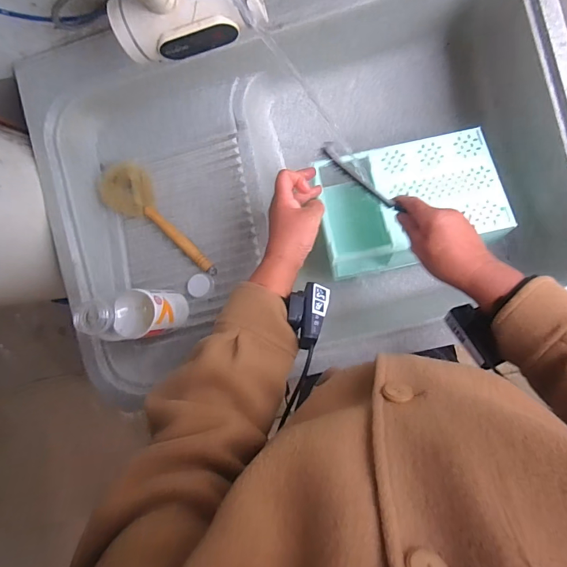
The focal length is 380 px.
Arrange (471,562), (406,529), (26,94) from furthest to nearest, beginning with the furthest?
(26,94) > (406,529) > (471,562)

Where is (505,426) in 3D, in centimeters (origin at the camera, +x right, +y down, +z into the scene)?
(13.0, 8.1, 22.2)

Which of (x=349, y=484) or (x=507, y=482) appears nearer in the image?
(x=507, y=482)

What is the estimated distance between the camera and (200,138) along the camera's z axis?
2.142ft

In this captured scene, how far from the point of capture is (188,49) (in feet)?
1.263

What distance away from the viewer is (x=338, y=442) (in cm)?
25.7

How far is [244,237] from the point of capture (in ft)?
2.047

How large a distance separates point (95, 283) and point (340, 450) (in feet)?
1.765

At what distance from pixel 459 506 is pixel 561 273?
473 millimetres

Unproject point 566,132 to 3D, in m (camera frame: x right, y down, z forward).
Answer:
(0.385, -0.206, 0.453)

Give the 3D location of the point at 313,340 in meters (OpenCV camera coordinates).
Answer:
(0.035, 0.056, 0.418)

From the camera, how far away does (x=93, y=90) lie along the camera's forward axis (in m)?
0.617

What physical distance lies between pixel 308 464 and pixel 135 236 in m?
0.530

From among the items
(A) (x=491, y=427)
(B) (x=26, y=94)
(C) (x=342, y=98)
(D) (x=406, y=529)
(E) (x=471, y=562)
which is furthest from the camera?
(C) (x=342, y=98)

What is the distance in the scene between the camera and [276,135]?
69.9 cm

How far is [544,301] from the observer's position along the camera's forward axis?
324 millimetres

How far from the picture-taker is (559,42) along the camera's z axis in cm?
43.1

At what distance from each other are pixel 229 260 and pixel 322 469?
436 mm

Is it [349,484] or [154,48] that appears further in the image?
[154,48]

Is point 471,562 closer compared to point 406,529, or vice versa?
point 471,562

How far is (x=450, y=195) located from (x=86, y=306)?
0.522 meters

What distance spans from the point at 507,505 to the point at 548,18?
57.8 centimetres

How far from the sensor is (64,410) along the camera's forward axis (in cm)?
196.8
